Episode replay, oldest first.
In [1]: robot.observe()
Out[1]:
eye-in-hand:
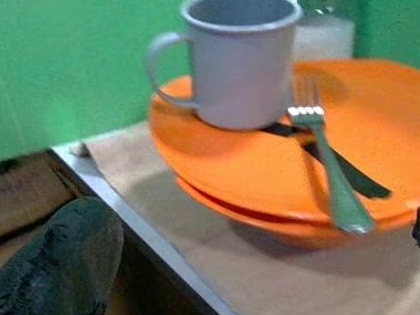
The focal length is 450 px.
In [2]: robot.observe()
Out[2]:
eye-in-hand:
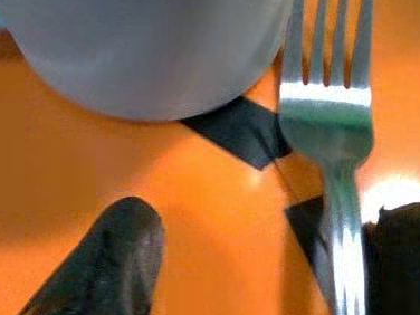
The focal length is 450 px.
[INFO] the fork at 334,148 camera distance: 4 in
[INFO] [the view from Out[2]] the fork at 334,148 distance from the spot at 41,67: 3 in
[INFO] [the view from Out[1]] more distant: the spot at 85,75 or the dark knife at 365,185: the spot at 85,75
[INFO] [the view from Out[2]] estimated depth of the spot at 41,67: 4 in
